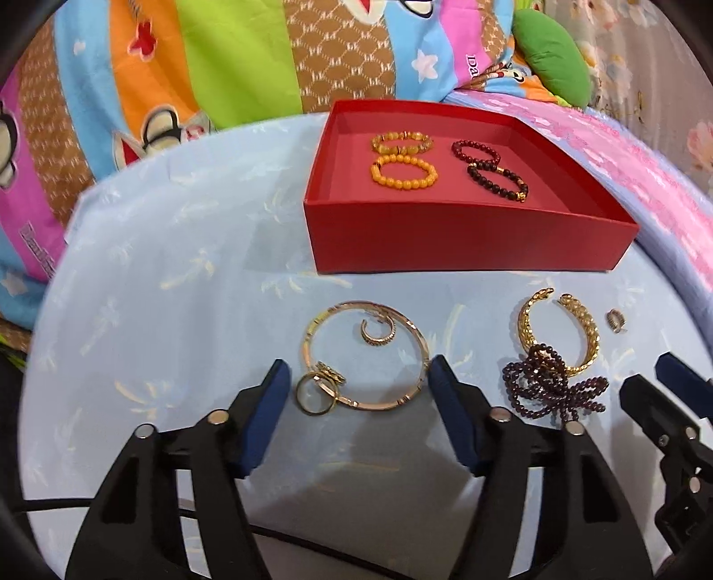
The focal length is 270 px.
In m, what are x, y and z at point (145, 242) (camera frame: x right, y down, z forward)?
(-0.195, -0.044, 0.196)

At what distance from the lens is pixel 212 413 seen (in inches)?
2.81

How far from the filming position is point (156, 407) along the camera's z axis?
0.108 m

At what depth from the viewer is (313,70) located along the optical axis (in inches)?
10.98

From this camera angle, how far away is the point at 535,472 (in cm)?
8.4

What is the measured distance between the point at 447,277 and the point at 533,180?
201 millimetres

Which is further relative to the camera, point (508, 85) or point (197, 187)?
point (508, 85)

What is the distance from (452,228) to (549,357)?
0.278 ft

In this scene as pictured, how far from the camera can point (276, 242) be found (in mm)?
182

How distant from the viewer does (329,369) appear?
0.123 metres

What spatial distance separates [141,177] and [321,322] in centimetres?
34.0

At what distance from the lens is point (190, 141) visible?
28.1 cm

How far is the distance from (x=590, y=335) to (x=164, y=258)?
30.9cm

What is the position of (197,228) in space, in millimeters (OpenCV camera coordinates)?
(-134, -52, 200)

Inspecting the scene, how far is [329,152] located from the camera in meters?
0.211

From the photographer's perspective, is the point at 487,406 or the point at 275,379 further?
the point at 275,379

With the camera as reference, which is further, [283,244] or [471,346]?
[283,244]
